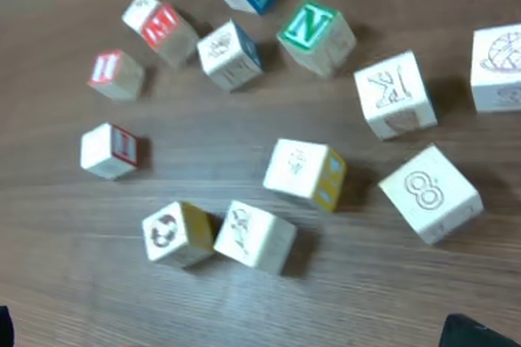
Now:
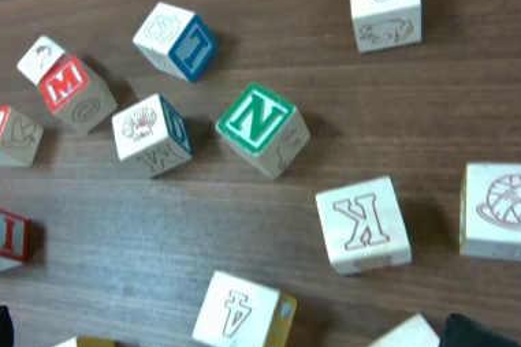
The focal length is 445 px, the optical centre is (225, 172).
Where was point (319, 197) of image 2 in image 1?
[357, 75]
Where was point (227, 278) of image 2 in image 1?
[287, 141]
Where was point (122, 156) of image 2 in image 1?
[207, 71]
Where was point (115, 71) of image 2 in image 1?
[199, 17]
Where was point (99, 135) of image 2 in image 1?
[188, 69]
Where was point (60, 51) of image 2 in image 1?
[155, 2]
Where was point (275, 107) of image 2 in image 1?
[323, 15]
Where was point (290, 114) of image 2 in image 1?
[334, 17]
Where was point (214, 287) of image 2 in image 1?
[278, 149]
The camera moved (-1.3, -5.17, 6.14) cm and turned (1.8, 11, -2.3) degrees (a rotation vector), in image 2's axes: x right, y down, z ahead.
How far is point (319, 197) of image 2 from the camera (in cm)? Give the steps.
Match in image 1: (357, 75)
Lens distortion: small
Without the rotation = (357, 75) rotated by (-1.8, -11, 2.3) degrees = (271, 96)
Parallax in y = 96 - 197 = -101 px
Pixels from centre = 96 - 172 = -76 px
Depth = (focal length · move down - pixels from centre · move ahead) / parallax = (445 · (-5.17) - (-76) · 6.14) / (-101) = (-2300.65 - (-466.64)) / (-101) = -1834.01 / (-101) = 18.2 cm
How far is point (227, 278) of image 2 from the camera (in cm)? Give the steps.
Match in image 1: (287, 141)
Lens distortion: small
Without the rotation = (287, 141) rotated by (-1.8, -11, 2.3) degrees = (202, 156)
Parallax in y = 156 - 278 = -122 px
Pixels from centre = 156 - 172 = -16 px
Depth = (focal length · move down - pixels from centre · move ahead) / parallax = (445 · (-5.17) - (-16) · 6.14) / (-122) = (-2300.65 - (-98.24)) / (-122) = -2202.41 / (-122) = 18.1 cm
